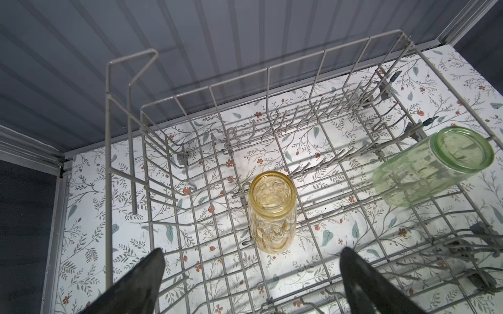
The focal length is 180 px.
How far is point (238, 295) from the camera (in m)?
0.328
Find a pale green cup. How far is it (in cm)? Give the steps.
Position in the image: (419, 171)
Endpoints: (419, 142), (445, 190)
Size in pixels = √((445 − 419)² + (190 − 142)²) = 55 px
Actual size ≈ 7.3 cm
Depth = focal length × actual size / size in pixels = 180 × 7.3 / 55 = 23.9 cm
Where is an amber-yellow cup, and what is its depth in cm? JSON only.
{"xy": [272, 214], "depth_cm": 20.8}
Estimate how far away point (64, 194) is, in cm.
43.9
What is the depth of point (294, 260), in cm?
34.5
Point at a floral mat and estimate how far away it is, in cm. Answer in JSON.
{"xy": [89, 217], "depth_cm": 40.2}
